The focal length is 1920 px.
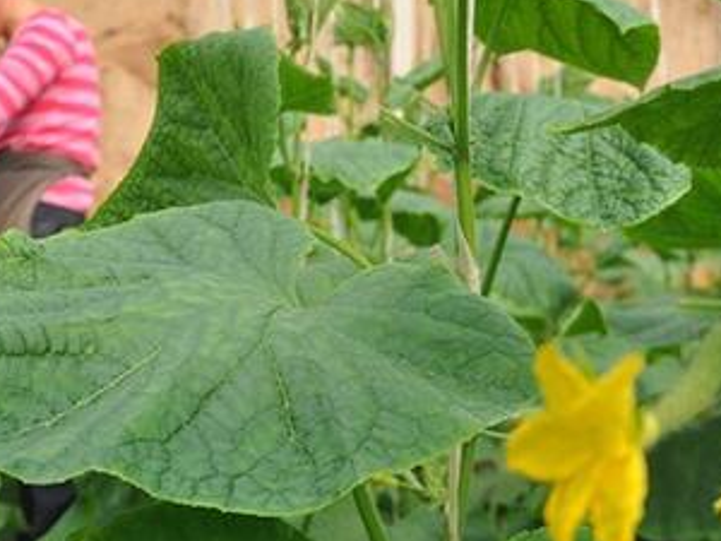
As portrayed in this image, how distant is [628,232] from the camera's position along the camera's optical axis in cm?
145

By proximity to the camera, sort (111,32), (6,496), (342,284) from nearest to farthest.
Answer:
(342,284) < (6,496) < (111,32)

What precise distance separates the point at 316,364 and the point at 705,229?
689 mm

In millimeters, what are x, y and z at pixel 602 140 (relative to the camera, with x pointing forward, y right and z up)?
(1087, 137, 73)

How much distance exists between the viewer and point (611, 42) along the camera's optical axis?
3.84ft

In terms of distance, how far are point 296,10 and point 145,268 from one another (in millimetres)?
1103

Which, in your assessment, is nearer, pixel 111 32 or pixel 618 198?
pixel 618 198

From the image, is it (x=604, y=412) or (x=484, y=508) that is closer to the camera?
(x=604, y=412)

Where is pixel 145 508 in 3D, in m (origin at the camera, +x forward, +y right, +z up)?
(0.83, -0.09, -0.10)

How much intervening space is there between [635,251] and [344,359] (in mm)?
3708

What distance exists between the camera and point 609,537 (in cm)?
41

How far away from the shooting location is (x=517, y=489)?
2.30 meters

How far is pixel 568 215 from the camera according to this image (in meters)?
1.01

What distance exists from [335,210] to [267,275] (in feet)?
6.32

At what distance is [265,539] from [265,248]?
145mm

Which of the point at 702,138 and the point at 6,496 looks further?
the point at 6,496

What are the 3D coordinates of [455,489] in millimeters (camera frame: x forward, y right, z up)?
(944, 47, -108)

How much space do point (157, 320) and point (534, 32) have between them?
46 cm

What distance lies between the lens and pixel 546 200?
3.34 ft

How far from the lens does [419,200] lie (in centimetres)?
254

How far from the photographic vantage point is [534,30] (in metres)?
1.20

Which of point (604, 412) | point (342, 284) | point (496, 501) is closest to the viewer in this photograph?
point (604, 412)

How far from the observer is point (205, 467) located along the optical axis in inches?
29.5
